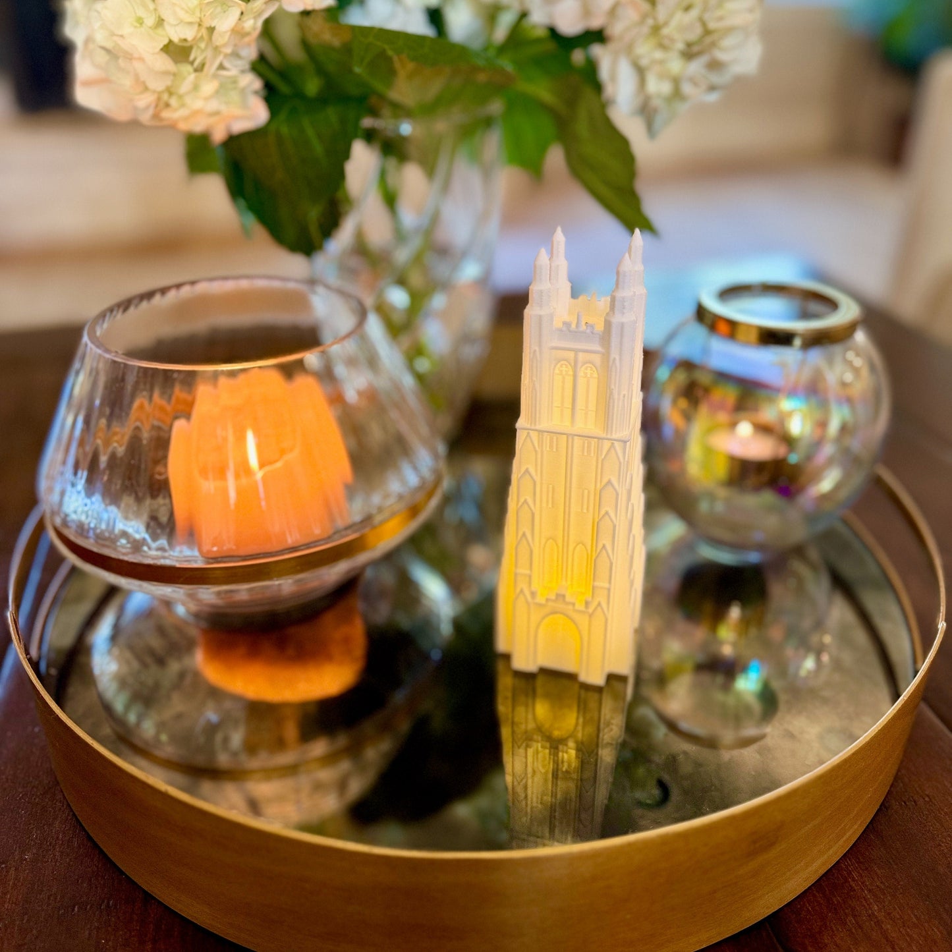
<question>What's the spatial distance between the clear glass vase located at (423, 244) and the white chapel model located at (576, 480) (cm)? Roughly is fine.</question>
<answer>around 23 cm</answer>
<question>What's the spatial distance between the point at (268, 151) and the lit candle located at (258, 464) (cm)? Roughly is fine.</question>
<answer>around 13 cm</answer>
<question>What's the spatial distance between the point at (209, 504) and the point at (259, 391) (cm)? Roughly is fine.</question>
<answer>around 5 cm</answer>
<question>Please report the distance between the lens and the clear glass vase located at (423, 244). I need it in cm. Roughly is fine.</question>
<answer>around 71 cm</answer>
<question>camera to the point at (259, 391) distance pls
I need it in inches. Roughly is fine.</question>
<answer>around 21 in</answer>
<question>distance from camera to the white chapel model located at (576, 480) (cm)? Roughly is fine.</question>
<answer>around 53 cm</answer>
